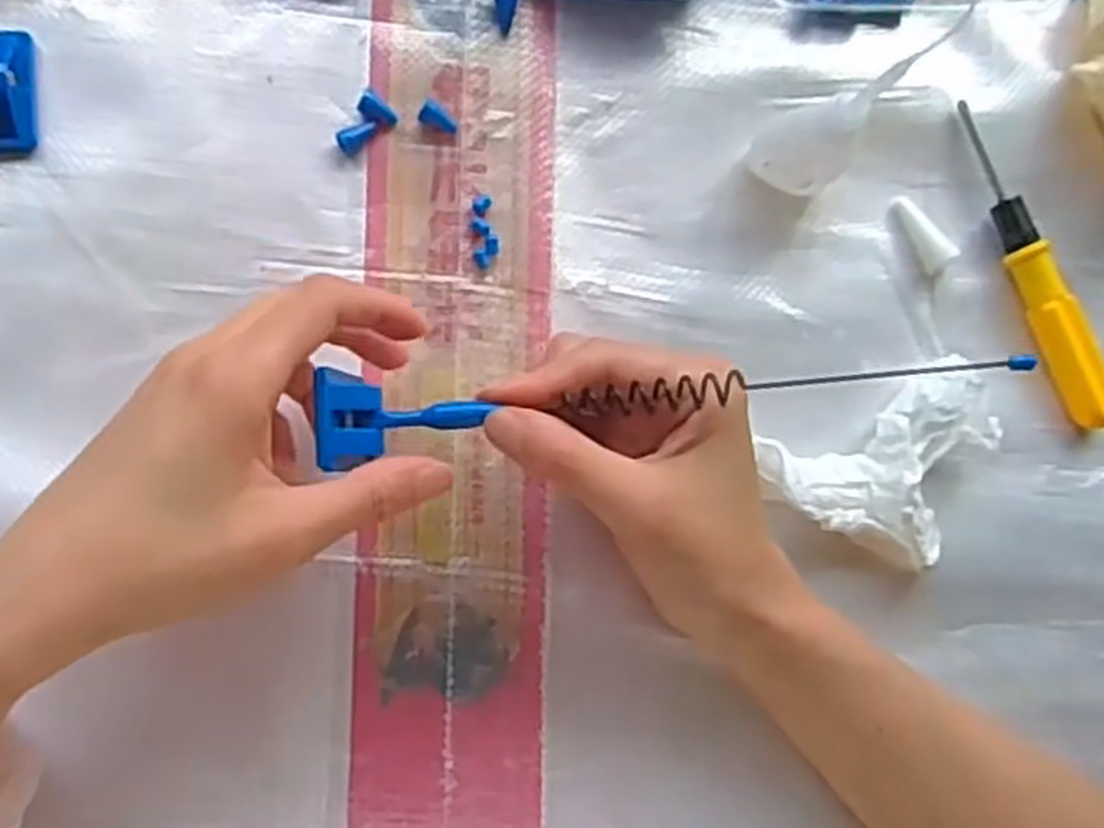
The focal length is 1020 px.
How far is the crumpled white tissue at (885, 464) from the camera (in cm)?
40.7
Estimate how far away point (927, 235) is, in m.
0.42
